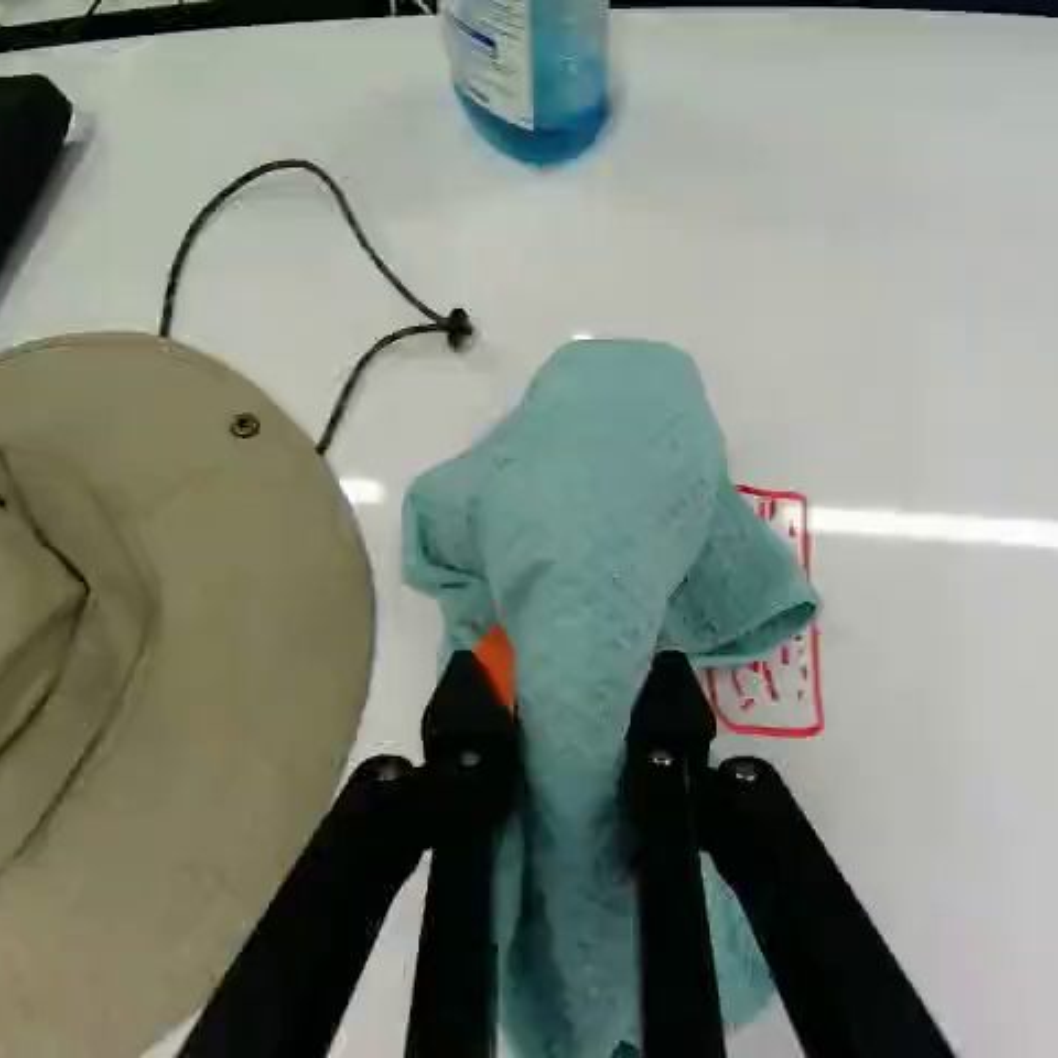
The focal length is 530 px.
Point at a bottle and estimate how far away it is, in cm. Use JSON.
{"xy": [538, 91], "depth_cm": 26.3}
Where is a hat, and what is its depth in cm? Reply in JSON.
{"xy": [245, 598], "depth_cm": 21.3}
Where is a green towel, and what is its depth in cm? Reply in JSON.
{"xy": [598, 508], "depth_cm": 12.4}
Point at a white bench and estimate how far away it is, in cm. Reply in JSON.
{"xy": [1006, 331], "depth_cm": 24.8}
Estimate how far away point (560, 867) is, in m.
0.111
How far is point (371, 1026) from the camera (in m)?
0.168
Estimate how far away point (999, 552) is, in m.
0.213
